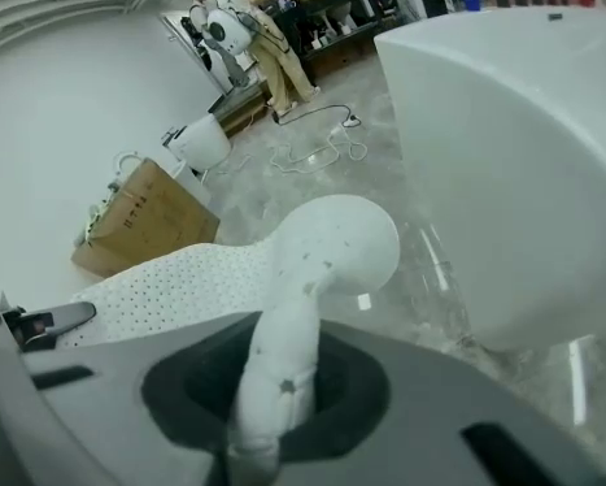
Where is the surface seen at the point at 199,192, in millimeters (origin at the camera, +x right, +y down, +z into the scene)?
(-850, -404, 1440)

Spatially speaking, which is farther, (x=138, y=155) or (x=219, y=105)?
(x=219, y=105)

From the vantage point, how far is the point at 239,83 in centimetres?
221.1

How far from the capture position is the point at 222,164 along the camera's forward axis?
6.064 feet

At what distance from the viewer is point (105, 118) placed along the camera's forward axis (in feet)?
3.46

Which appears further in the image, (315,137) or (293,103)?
(293,103)

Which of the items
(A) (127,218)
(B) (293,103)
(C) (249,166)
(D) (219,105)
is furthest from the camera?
(D) (219,105)

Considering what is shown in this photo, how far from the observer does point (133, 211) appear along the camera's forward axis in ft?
2.34

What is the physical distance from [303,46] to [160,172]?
2.15m

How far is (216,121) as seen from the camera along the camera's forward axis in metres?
1.67

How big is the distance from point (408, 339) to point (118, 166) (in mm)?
2001

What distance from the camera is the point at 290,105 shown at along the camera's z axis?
176.2 cm

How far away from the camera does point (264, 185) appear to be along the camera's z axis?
127.4 centimetres

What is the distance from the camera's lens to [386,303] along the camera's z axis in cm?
62.0

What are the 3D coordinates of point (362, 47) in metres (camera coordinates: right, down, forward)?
(0.821, -2.308, 1.704)

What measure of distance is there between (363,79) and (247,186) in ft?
4.76

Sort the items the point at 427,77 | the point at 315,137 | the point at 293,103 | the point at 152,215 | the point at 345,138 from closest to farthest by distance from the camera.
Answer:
the point at 427,77, the point at 152,215, the point at 345,138, the point at 315,137, the point at 293,103

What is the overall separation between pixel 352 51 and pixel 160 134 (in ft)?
8.23

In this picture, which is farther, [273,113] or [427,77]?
[273,113]

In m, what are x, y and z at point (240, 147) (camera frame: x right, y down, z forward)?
(-0.644, -1.007, 1.852)

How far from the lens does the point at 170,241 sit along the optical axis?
2.929 feet

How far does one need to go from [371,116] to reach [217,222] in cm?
126.8

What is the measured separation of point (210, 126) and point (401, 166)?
5.908ft
